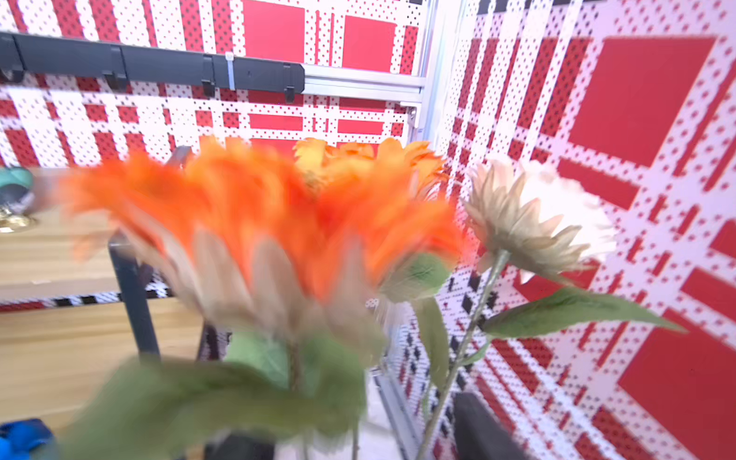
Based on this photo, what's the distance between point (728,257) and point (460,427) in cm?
20.8

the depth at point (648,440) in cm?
21.8

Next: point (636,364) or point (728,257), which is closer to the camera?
point (728,257)

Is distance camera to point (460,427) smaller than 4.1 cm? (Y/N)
N.

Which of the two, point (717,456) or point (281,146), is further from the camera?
point (281,146)

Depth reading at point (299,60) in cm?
39.2

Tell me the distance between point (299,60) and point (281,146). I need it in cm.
10.3

